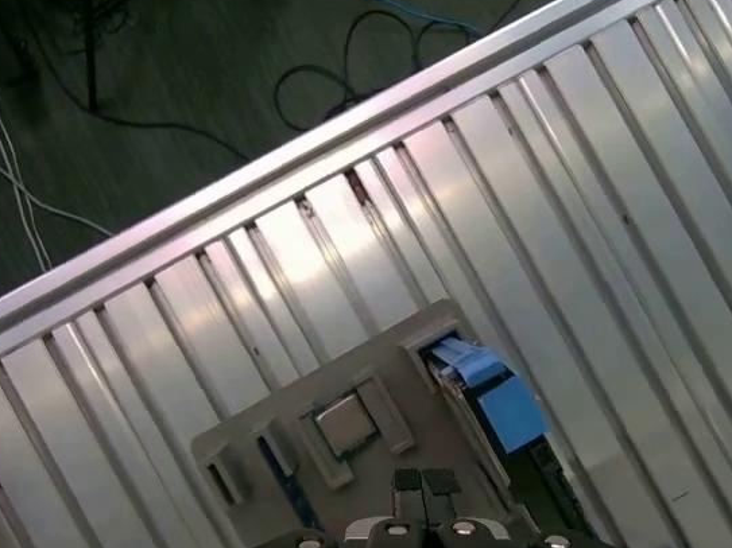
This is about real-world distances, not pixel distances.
How much distance lies between the spot at pixel column 277, row 74 and the spot at pixel column 155, row 449, point to point? 103.9 cm
Depth check: which is nearer the camera, the spot at pixel column 383, row 287 or the spot at pixel column 196, row 27? the spot at pixel column 383, row 287
In three-dimensional space, how far apart are the spot at pixel column 599, row 304 and the spot at pixel column 445, row 259? 11.6 cm
Tell me the distance from the viewpoint to the spot at pixel column 708, row 533. 36.7 cm
